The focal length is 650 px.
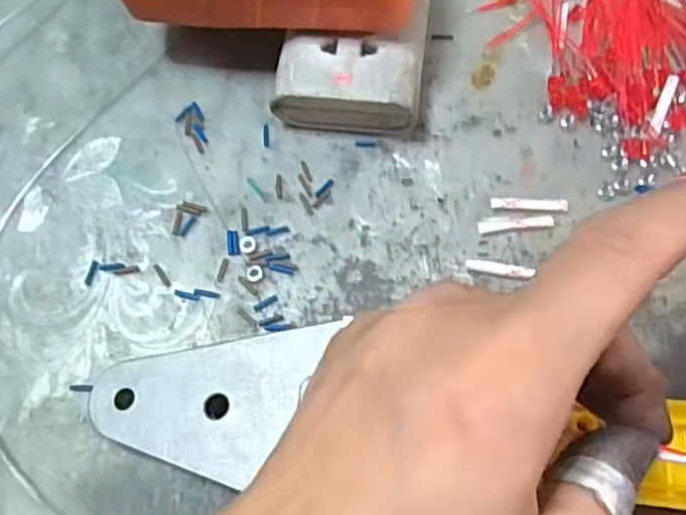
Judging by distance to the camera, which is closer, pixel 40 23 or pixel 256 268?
pixel 256 268

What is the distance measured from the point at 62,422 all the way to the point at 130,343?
3.8cm

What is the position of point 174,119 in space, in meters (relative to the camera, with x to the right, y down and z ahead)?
(-0.078, -0.064, 0.300)

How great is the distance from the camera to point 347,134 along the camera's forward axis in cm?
29.3

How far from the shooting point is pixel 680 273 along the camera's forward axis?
0.27 meters

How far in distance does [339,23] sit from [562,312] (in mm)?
187

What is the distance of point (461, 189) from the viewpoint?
0.28 metres

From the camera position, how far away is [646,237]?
0.411ft

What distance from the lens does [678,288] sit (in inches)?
10.32

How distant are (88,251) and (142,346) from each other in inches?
1.97

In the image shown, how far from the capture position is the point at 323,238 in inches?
10.90

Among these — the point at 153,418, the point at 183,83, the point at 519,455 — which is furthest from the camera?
the point at 183,83

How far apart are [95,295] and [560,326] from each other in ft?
0.69

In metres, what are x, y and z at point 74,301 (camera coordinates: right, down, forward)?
(-0.111, 0.018, 0.273)

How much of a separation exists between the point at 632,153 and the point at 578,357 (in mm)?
189

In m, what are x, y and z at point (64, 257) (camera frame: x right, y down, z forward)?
(-0.119, 0.000, 0.280)

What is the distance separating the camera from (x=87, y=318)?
0.887 ft

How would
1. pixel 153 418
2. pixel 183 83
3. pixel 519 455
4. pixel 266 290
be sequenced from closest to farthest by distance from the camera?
pixel 519 455 → pixel 153 418 → pixel 266 290 → pixel 183 83

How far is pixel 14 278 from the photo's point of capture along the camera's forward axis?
10.89 inches

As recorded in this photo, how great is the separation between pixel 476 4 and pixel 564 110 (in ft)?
0.24

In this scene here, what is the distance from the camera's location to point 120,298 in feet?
0.89

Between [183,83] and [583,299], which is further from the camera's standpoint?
[183,83]

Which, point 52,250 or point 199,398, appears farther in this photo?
point 52,250
